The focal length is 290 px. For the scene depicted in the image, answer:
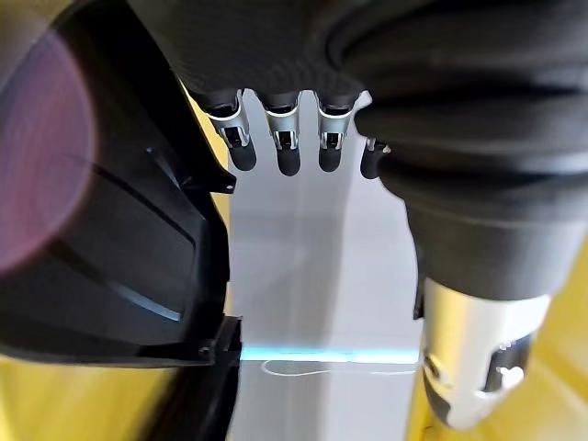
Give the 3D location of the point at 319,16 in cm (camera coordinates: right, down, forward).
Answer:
(0.4, -4.2, 5.5)

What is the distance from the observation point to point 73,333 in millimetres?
120

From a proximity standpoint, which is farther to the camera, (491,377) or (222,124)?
(222,124)

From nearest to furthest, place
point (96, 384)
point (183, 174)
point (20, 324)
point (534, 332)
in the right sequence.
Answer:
point (534, 332) → point (20, 324) → point (96, 384) → point (183, 174)

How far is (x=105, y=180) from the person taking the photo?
0.482ft

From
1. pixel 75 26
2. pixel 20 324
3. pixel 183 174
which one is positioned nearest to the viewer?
pixel 20 324

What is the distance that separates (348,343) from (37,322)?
2.450 feet

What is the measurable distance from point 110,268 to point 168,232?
5.3 cm

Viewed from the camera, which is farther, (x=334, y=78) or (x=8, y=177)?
(x=8, y=177)

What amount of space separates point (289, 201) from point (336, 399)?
1.965ft

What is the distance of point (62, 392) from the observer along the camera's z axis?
14.3 cm

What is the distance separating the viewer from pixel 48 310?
11.2cm

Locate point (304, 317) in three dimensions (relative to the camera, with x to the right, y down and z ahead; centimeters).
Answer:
(1.0, 20.5, 73.2)

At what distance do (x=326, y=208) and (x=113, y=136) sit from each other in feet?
1.665

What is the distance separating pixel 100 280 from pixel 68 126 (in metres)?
0.072

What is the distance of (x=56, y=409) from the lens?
0.140 metres

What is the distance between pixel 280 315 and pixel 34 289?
64.2 cm

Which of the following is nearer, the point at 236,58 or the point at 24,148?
the point at 236,58

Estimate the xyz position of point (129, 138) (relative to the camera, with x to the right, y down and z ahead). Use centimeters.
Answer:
(-9.7, -5.6, 16.4)

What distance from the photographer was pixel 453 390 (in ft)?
0.250

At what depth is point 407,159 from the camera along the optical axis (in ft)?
0.206

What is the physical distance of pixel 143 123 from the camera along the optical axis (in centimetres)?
17.3

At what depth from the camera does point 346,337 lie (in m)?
0.765
